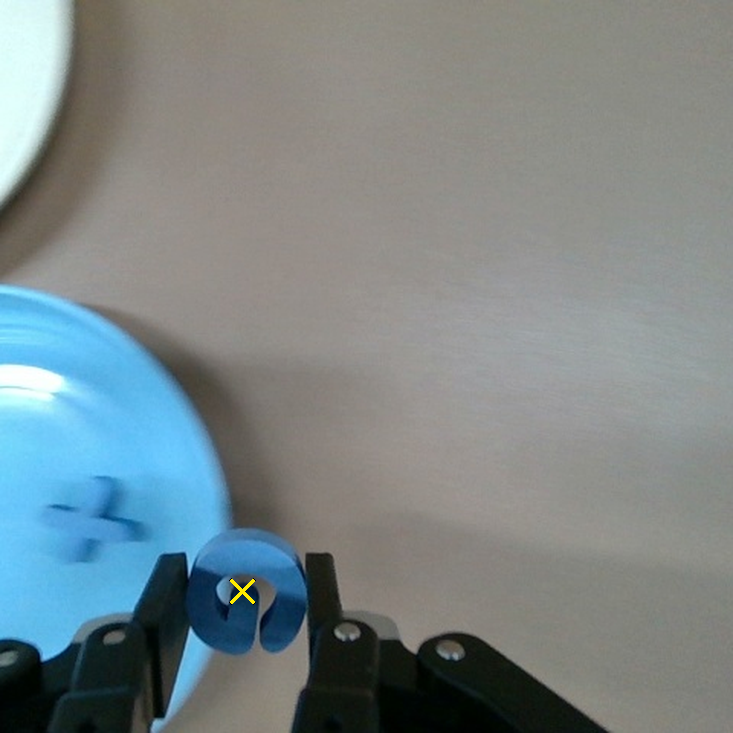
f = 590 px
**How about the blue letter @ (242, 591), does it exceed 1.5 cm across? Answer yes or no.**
yes

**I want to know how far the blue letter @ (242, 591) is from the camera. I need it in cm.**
Roughly 14.9 cm.

